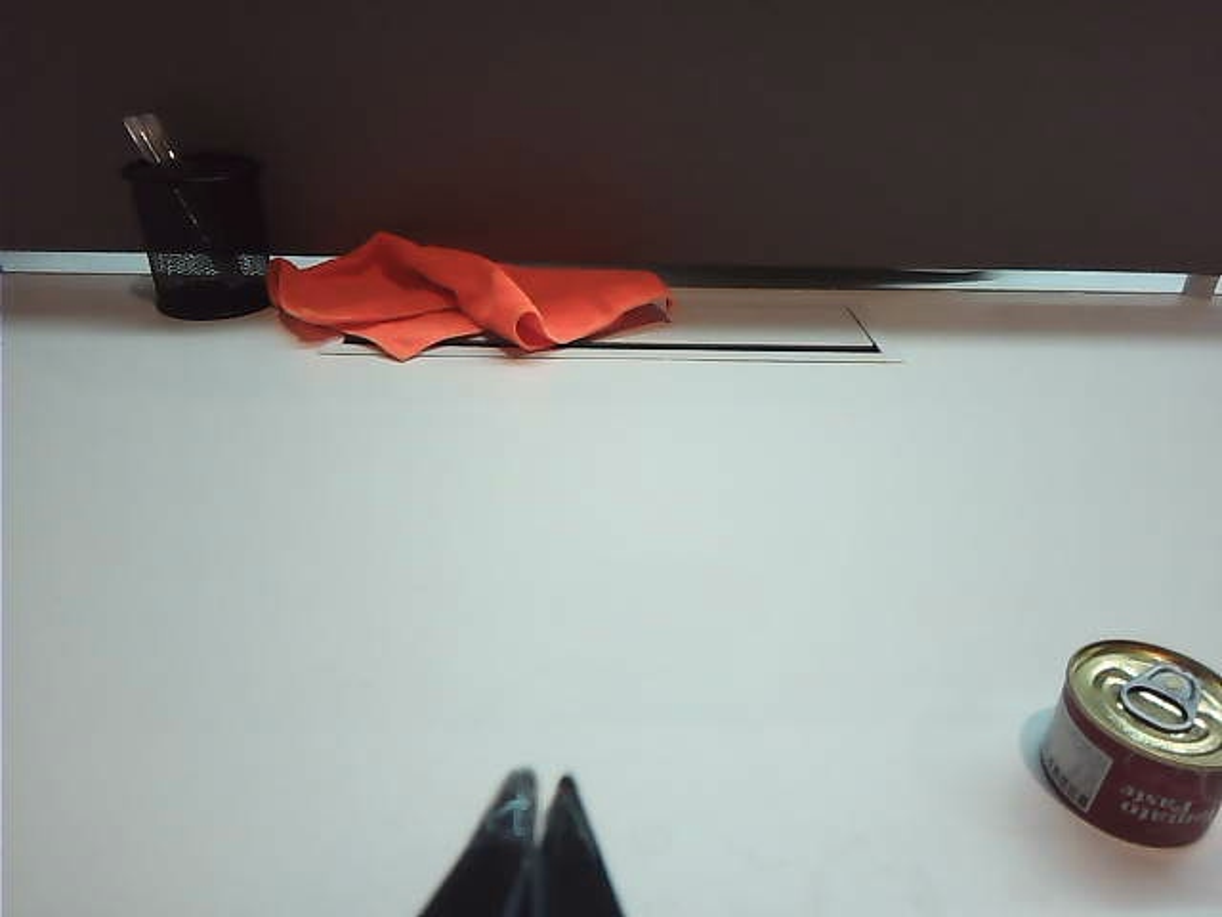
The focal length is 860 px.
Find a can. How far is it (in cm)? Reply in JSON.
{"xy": [1131, 753], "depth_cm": 25.7}
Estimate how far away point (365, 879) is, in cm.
25.0
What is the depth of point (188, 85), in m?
0.618
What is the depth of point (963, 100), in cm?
63.8
